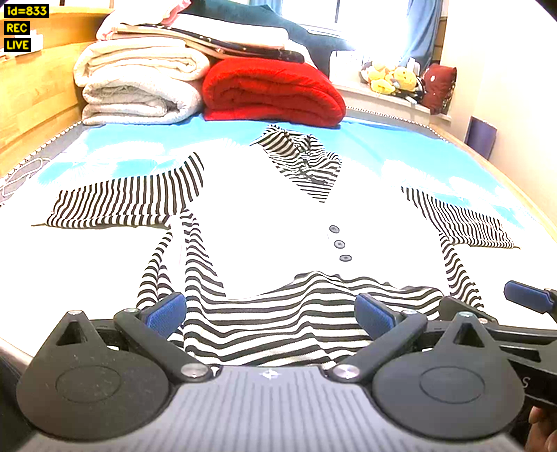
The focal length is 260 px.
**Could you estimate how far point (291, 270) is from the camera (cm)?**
36.6 centimetres

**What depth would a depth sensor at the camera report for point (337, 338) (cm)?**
26.8 centimetres

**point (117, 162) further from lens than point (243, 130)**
No

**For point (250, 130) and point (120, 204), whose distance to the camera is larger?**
Point (250, 130)

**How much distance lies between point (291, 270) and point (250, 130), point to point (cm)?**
65.4 centimetres

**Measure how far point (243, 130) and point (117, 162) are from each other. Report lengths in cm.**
44.1 centimetres

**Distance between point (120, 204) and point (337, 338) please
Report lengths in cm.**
44.9 centimetres

